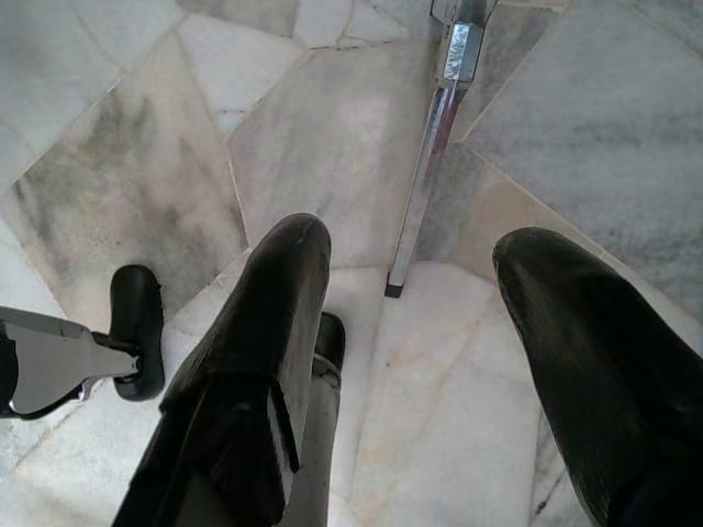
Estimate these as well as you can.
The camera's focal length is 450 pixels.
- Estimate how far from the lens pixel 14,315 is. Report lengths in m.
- 0.384 m
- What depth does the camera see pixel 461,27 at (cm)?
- 27.6 cm
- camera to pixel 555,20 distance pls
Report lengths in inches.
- 24.8 in
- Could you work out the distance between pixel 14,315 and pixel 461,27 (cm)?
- 42.5 cm
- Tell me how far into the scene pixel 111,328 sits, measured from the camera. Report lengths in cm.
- 61.5 cm
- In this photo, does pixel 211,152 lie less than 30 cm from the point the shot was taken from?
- no
